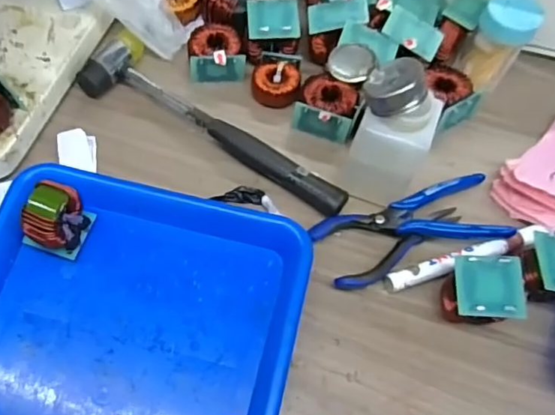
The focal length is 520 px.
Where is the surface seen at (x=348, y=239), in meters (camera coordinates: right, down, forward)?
(0.055, 0.030, 0.447)

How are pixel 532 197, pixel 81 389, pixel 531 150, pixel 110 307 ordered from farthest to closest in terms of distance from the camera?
pixel 531 150 → pixel 532 197 → pixel 110 307 → pixel 81 389

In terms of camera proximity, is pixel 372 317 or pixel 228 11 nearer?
pixel 372 317

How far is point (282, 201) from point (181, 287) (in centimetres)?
11.6

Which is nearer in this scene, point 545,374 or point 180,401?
point 180,401

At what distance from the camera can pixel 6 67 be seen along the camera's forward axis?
47.2 centimetres

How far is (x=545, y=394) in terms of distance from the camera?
40.2 centimetres

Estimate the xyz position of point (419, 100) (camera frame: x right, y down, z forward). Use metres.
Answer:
(0.094, -0.068, 0.398)

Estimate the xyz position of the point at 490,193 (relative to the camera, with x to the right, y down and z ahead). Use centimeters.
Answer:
(17.7, -0.6, 48.8)

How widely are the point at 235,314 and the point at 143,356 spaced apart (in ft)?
0.254

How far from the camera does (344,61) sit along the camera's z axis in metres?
0.414

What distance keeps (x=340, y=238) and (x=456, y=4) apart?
0.236m

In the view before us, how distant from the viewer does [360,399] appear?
0.382 meters

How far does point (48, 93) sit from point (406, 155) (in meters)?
0.307

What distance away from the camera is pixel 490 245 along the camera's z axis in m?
0.447

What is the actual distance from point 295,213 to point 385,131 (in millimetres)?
96

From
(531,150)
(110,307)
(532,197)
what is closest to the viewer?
(110,307)

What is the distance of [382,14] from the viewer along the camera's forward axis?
0.520 m

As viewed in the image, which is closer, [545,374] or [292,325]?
[292,325]

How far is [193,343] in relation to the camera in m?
0.382

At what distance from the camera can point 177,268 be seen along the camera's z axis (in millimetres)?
411

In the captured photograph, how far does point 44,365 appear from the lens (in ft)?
1.176

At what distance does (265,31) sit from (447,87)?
168 mm
